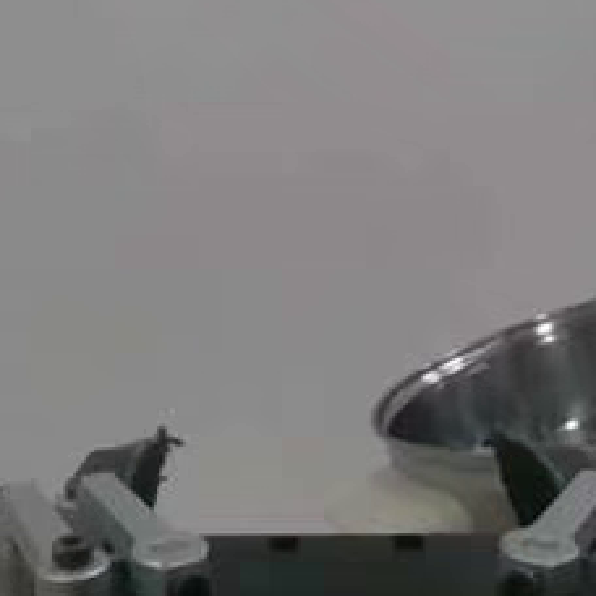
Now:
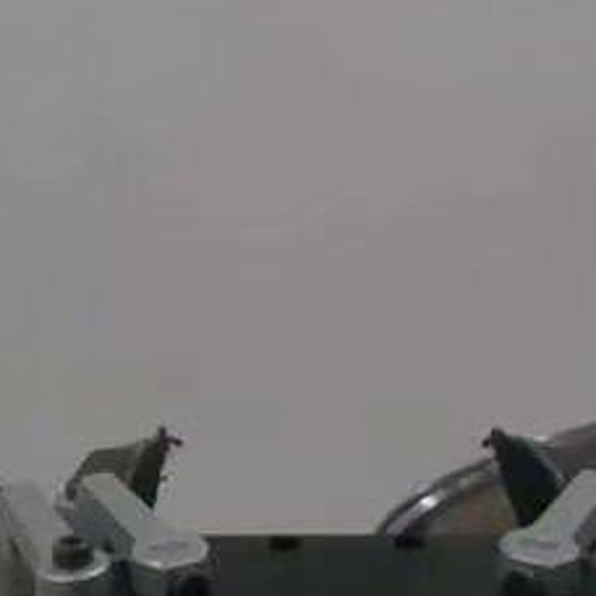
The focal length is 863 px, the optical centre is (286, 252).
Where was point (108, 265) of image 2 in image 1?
[102, 166]
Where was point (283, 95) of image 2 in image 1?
out of view
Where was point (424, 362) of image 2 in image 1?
[422, 255]
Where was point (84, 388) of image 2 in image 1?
[85, 289]
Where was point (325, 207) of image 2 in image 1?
[318, 102]
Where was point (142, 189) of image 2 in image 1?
[133, 88]
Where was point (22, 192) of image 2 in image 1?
[12, 94]
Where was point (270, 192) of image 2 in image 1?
[262, 88]
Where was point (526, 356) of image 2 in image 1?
[523, 247]
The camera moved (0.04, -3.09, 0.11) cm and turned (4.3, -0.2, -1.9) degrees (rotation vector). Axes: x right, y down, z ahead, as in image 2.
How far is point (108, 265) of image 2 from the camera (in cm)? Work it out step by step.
Match in image 1: (102, 166)
Lens distortion: small
With the camera's turn undone = (102, 166) rotated by (-4.3, 0.2, 1.9) degrees = (108, 225)
Disparity in y = 225 - 265 = -40 px
Pixels from centre = 225 - 252 = -27 px
Depth = (focal length * move down - pixels from centre * move ahead) / disparity = (863 * (-3.09) - (-27) * 0.11) / (-40) = (-2666.67 - (-2.97)) / (-40) = -2663.7 / (-40) = 66.6 cm
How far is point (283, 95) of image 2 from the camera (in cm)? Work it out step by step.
Match in image 1: out of view, so can't triangulate
Depth ~ 70.0 cm
